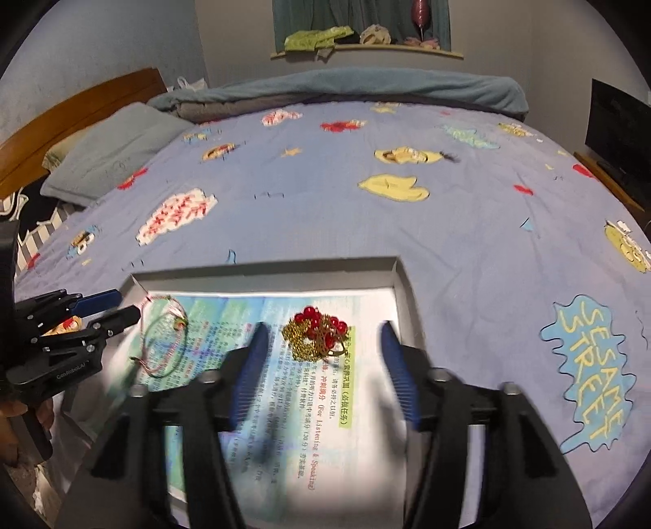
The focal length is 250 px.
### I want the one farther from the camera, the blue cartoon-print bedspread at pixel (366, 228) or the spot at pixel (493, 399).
blue cartoon-print bedspread at pixel (366, 228)

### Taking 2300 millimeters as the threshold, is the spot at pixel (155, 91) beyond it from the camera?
No.

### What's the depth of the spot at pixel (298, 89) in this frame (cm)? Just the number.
85.7

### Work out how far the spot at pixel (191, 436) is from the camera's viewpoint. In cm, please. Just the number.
5.0

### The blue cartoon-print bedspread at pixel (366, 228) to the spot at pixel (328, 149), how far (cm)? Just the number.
28.8

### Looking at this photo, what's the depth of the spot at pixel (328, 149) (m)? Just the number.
0.475

